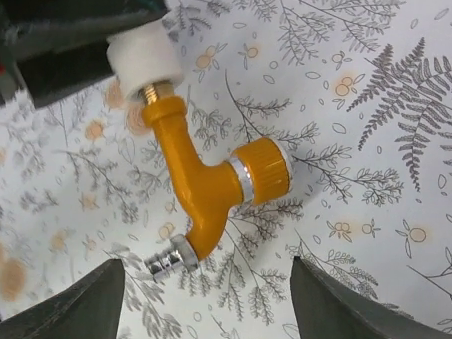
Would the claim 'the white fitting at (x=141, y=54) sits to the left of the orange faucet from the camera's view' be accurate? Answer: yes
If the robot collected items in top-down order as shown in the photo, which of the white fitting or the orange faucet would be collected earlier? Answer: the white fitting
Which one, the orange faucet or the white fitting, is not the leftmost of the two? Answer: the orange faucet
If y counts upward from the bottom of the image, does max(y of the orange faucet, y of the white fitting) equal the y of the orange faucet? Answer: no
